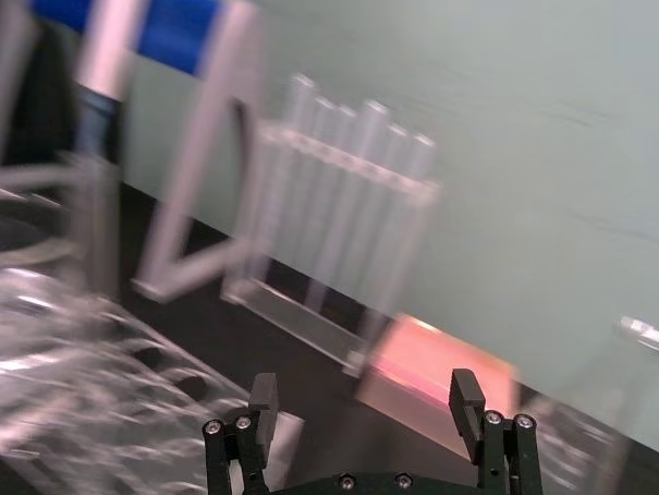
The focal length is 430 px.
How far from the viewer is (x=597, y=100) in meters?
0.60

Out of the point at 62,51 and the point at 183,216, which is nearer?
the point at 183,216

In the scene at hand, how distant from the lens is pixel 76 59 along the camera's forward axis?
533mm

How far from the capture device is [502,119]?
0.66 m

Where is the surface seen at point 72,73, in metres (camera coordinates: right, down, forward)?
(-0.327, -0.221, 0.544)

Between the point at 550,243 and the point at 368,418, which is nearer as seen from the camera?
the point at 368,418

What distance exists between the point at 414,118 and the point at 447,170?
104 millimetres

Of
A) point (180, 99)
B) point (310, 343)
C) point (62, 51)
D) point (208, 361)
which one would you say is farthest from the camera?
point (180, 99)

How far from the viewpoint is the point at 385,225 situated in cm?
38.8

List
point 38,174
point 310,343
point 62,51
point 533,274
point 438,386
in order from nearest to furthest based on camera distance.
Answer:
point 438,386
point 310,343
point 62,51
point 38,174
point 533,274

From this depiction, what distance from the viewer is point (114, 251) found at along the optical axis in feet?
1.62

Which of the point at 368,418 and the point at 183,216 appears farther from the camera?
the point at 183,216

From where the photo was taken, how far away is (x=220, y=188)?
3.117ft

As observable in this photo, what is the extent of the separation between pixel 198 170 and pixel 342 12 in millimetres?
487

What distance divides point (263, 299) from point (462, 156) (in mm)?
430

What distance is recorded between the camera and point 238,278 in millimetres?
450

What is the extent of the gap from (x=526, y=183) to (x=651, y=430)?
1.568 ft

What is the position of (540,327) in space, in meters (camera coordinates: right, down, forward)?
(0.370, 0.140, 0.744)

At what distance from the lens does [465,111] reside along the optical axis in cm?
68.5

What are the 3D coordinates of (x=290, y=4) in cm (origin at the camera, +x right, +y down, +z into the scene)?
(-6.9, -42.8, 75.7)

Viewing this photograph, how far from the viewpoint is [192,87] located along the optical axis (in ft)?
2.91

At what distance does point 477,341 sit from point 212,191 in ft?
2.10
